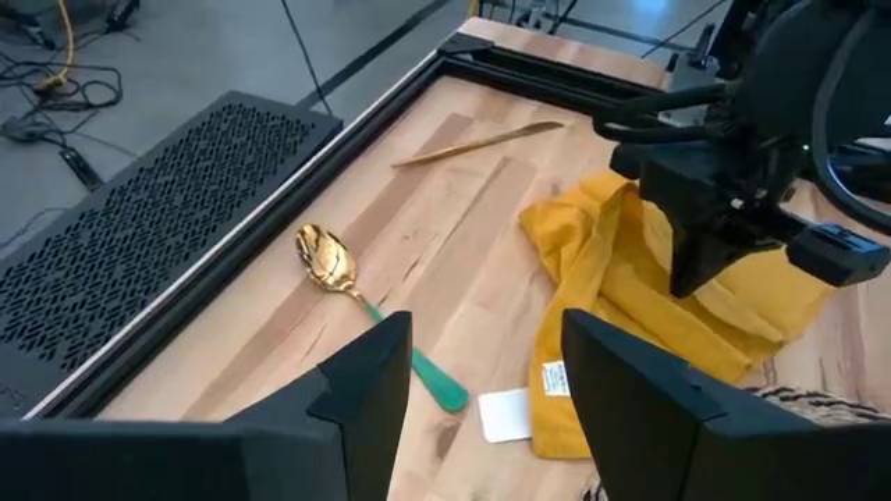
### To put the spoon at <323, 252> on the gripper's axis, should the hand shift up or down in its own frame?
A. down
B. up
A.

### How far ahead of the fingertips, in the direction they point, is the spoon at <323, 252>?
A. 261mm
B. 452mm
A.

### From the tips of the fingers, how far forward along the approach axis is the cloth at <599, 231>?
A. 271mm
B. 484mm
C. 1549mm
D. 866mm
A.

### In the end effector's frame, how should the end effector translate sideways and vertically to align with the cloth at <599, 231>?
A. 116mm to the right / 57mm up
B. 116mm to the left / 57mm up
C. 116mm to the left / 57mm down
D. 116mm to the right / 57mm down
D.

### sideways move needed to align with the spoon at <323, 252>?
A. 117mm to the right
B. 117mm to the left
B.

